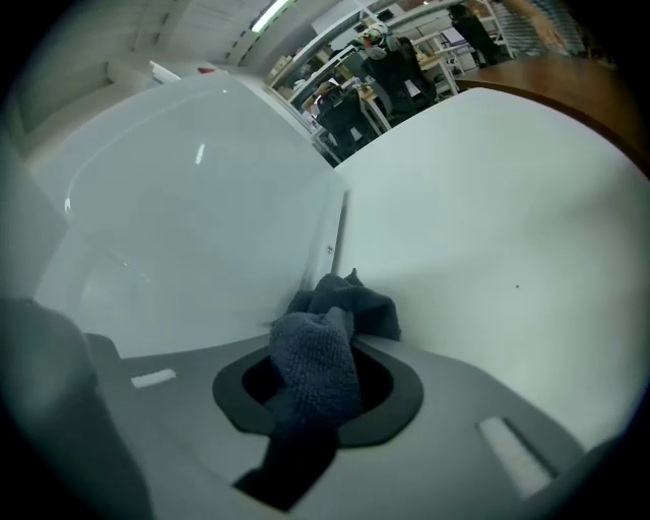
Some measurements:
How far from the dark blue-grey cloth at (331, 344) is pixel (350, 294) (millimeters)? -> 47
How far from pixel (260, 291) is pixel (337, 251) (millimeters)? -> 124
How far from pixel (430, 348) is pixel (212, 232) (millimeters)? -> 212
